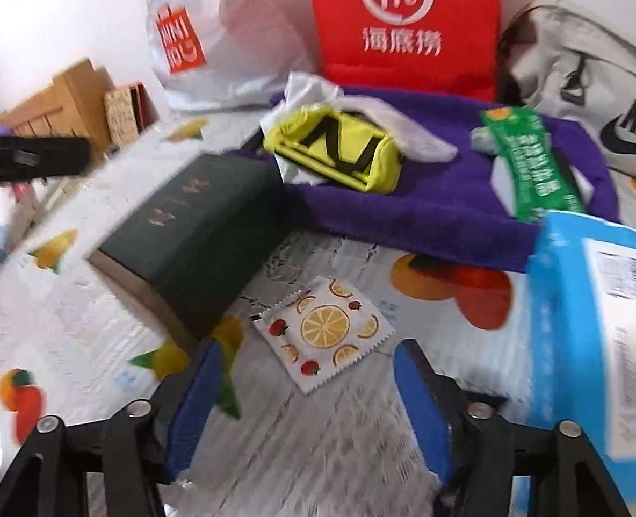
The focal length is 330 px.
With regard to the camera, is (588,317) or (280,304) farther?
(280,304)

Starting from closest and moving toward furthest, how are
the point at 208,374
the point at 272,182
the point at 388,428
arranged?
the point at 208,374
the point at 388,428
the point at 272,182

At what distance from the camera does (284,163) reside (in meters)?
0.262

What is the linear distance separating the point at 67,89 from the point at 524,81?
100.4 cm

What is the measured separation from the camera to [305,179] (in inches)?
10.17

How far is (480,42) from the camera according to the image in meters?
0.276

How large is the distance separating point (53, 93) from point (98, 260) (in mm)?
978

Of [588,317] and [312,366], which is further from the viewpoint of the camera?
[312,366]

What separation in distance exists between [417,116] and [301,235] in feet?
0.693

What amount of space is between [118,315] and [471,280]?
254 millimetres

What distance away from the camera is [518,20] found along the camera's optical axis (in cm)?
27.9

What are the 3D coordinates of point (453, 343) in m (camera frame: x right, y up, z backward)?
(0.078, -0.049, -0.175)

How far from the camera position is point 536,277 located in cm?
16.9

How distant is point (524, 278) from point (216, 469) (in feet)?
0.731

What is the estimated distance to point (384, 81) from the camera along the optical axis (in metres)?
0.370

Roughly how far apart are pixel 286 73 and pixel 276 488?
447 millimetres

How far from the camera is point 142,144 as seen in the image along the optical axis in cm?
42.1

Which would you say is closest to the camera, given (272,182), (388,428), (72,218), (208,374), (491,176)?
(208,374)

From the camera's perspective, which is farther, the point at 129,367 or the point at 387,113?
the point at 387,113

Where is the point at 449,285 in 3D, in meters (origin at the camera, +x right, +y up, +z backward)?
(0.085, -0.017, -0.201)

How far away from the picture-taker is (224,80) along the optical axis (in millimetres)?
383

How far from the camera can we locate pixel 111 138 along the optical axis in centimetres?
78.1

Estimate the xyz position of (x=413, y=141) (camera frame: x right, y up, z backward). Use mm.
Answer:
(81, 98, -257)
